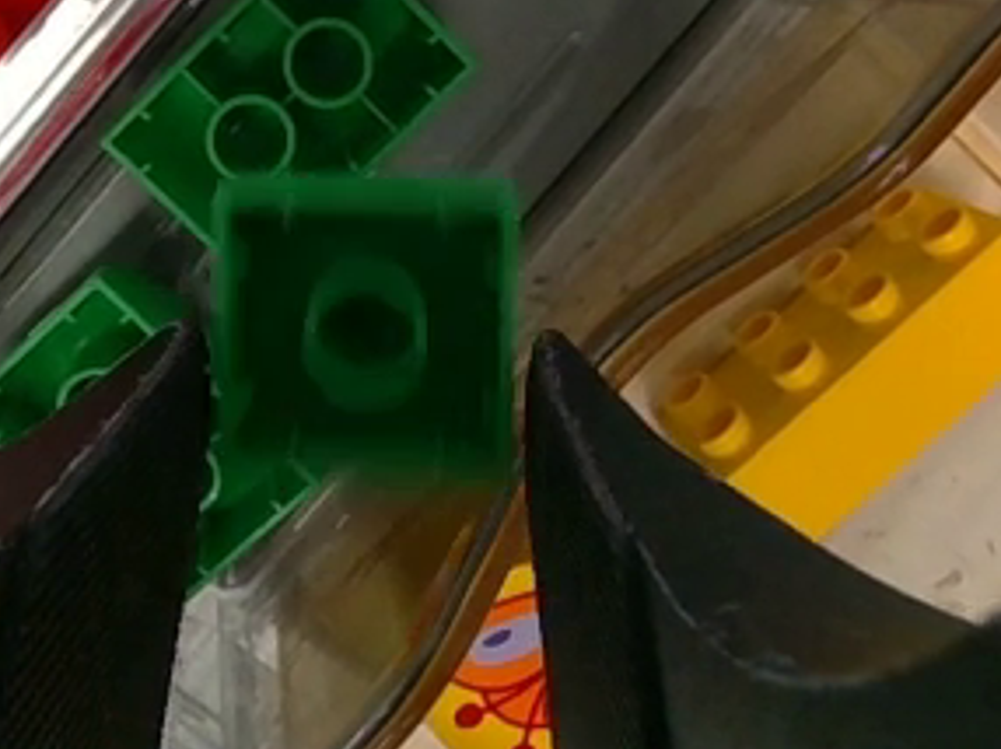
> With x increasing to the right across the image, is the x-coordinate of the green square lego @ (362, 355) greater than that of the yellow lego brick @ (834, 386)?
No
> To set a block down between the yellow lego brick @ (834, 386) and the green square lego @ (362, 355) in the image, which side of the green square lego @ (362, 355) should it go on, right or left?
Right
